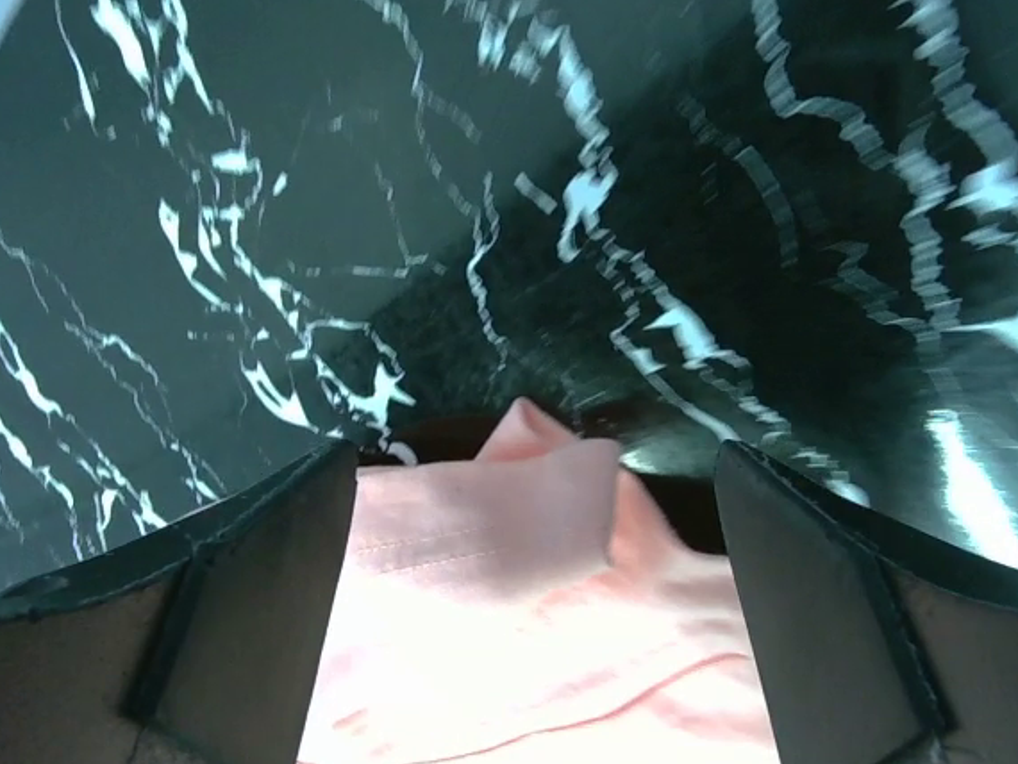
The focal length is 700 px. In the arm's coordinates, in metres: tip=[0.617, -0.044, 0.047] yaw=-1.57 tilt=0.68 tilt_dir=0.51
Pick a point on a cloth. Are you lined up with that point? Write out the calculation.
Cloth: at (488, 673)
Going straight down, the gripper lands at: (580, 411)
Offset right in the picture ~ -0.030 m
Offset up in the picture ~ -0.091 m
Picture right, in the arm's axes = (cos(yaw), sin(yaw)) = (cos(-1.57), sin(-1.57)) = (0.001, -1.000)
Picture up, in the arm's axes = (-sin(yaw), cos(yaw)) = (1.000, 0.001)
Move = offset right * picture right + offset up * picture up = -0.030 * (0.001, -1.000) + (-0.091) * (1.000, 0.001) = (-0.091, 0.030) m
New position = tip + move = (0.617, -0.044) + (-0.091, 0.030) = (0.526, -0.014) m
Distance to move = sqrt((-0.091)**2 + 0.030**2) = 0.096 m
Lined up (within 0.02 m)? 0.096 >= 0.02, so no
